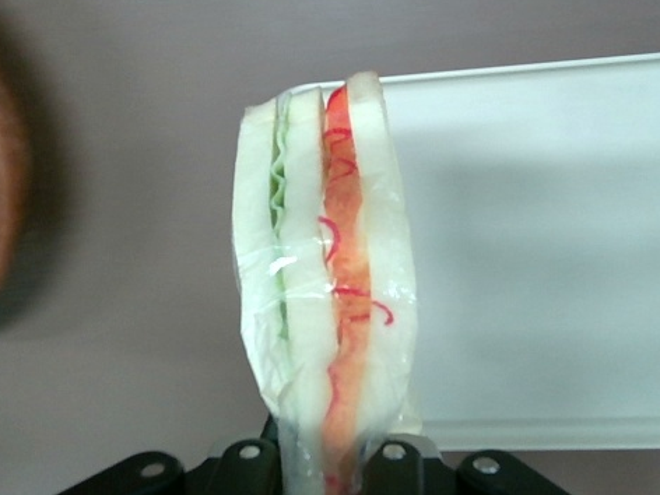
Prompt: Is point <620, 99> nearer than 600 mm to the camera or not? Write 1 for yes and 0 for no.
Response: 1

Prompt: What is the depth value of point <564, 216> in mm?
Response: 333 mm.

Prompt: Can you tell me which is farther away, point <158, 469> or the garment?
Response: Not in frame.

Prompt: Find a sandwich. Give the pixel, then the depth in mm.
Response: <322, 298>, 143 mm

